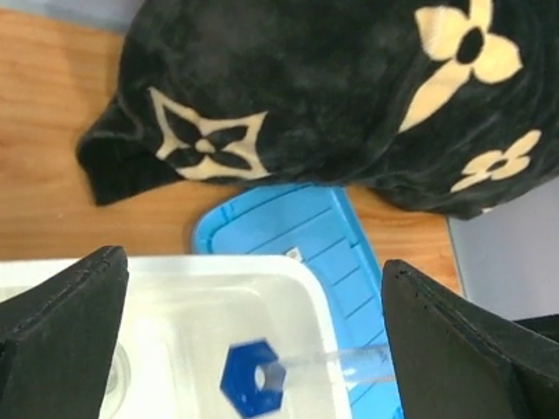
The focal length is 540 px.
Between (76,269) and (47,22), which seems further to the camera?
(47,22)

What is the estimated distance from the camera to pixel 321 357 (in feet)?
1.310

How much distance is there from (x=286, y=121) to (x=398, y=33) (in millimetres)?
118

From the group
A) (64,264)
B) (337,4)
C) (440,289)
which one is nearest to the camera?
(440,289)

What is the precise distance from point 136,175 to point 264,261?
0.202 m

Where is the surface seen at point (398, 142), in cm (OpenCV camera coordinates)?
(11.2, -6.4, 51.8)

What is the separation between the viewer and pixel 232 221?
58.6cm

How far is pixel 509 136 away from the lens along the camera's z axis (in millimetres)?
580

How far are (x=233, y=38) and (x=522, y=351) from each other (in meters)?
0.390

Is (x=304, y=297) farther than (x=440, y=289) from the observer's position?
Yes

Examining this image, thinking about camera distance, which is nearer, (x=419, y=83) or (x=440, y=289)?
(x=440, y=289)

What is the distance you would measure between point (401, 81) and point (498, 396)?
408 mm

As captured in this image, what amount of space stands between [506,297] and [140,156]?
24.78 inches

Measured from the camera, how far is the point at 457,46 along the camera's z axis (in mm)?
460

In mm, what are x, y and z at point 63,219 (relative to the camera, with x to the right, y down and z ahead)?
(-195, 9, 480)

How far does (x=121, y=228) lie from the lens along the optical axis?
512mm

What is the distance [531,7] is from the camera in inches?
21.38

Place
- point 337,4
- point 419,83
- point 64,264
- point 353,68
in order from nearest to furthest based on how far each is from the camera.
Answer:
point 64,264 → point 337,4 → point 353,68 → point 419,83

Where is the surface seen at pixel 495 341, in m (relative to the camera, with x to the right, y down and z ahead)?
(0.035, 0.021, 0.089)

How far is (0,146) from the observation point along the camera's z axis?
18.15 inches

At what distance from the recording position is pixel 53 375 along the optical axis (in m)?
0.098

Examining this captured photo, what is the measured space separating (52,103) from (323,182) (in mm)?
282

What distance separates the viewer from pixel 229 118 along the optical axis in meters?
0.484
